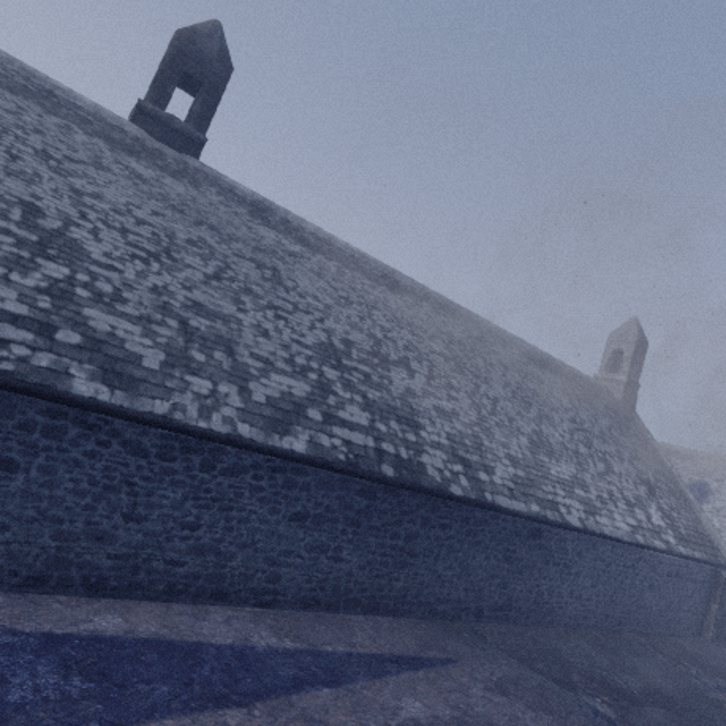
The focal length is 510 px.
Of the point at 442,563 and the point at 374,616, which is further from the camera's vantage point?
the point at 442,563

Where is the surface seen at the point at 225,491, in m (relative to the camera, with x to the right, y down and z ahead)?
(-2.36, 2.23, 9.21)

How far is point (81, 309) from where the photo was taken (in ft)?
29.2

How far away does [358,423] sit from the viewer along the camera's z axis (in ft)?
36.9

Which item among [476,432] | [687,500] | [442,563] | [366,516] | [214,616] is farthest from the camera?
[687,500]

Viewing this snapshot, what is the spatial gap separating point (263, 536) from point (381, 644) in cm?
306

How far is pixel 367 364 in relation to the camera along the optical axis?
13060mm

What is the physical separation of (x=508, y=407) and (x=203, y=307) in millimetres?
10098

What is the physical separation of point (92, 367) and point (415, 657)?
766 centimetres

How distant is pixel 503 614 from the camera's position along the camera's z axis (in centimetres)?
1309

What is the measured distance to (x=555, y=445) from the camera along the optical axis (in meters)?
16.7

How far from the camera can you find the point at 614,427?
21.4 meters

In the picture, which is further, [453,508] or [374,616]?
[453,508]

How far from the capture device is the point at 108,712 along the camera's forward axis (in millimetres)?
6044

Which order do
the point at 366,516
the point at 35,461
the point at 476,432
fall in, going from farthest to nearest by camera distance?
the point at 476,432, the point at 366,516, the point at 35,461

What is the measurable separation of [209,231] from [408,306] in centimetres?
695

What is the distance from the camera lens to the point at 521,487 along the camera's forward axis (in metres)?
13.6

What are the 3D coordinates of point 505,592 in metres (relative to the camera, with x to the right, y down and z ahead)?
(3.74, 5.94, 13.04)

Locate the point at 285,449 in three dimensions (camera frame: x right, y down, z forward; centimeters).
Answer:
(-137, 158, 947)

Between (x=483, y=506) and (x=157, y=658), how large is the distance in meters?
7.47

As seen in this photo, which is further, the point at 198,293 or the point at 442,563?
the point at 442,563

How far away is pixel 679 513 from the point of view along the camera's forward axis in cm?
1965

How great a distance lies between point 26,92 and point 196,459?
9820mm
